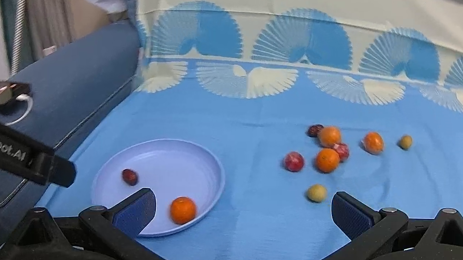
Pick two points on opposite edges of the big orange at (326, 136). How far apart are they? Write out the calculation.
Real size ~ 4.0 cm
Edges: (319, 140), (340, 131)
Apparent size = sqrt((340 - 319)**2 + (140 - 131)**2) = 23 px
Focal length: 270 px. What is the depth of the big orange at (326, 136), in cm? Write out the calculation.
Distance = focal length * real size / apparent size = 270 * 4.0 / 23 = 47.0 cm
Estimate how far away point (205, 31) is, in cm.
70.0
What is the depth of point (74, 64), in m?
0.485
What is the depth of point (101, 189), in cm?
36.2
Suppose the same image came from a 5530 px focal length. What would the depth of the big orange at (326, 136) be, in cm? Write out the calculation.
Distance = focal length * real size / apparent size = 5530 * 4.0 / 23 = 961.7 cm
